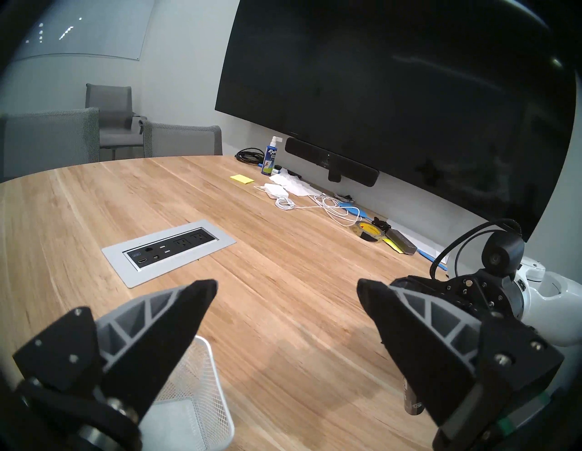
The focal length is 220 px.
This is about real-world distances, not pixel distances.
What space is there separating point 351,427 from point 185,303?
0.295 metres

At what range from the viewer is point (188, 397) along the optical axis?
0.701 feet

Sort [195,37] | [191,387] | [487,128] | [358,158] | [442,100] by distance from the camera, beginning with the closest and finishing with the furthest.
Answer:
[191,387] < [487,128] < [442,100] < [358,158] < [195,37]

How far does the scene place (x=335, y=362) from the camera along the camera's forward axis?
0.318 m

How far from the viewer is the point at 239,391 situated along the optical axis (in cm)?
24.5

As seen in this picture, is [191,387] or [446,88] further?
[446,88]

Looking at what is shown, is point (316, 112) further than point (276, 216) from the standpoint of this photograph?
Yes

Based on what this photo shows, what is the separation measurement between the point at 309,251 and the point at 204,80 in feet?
4.832

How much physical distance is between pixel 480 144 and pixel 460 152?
74 millimetres

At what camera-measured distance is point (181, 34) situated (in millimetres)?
1403

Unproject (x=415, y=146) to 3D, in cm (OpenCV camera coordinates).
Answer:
(48.0, -29.5, 79.5)

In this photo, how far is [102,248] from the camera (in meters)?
0.364

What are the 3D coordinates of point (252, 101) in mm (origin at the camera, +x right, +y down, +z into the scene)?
(-192, -646, 1116)

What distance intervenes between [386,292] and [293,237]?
1.735ft

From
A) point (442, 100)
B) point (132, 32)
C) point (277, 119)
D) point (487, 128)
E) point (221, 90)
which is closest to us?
point (487, 128)

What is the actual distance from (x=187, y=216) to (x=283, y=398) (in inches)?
18.11

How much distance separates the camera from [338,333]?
36.9 cm

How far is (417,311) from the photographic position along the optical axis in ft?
0.245

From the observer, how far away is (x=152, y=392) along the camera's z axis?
62mm

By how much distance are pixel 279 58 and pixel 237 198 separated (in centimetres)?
75.4

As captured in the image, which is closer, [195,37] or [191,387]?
[191,387]

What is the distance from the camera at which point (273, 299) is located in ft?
1.298

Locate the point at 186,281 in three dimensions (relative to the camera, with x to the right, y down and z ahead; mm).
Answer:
(-179, 100, 372)
